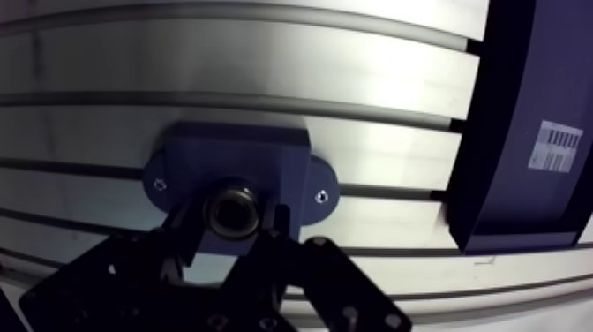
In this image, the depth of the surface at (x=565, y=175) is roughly 19.9 centimeters.
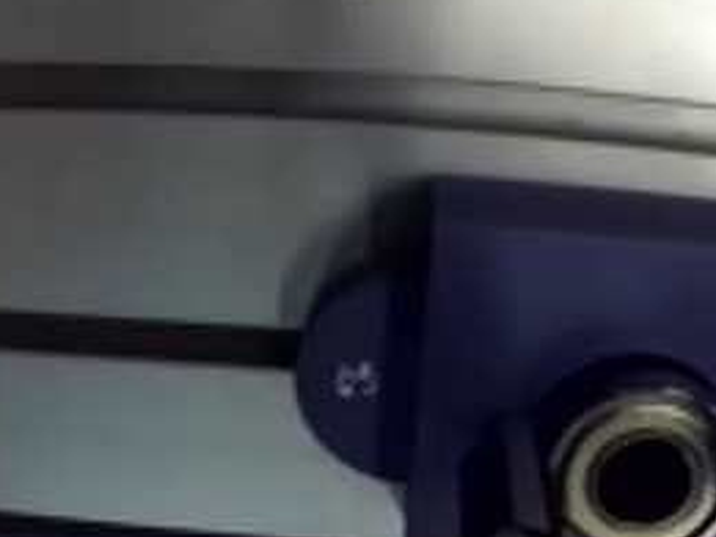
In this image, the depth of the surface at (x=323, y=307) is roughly 19.0 centimeters.
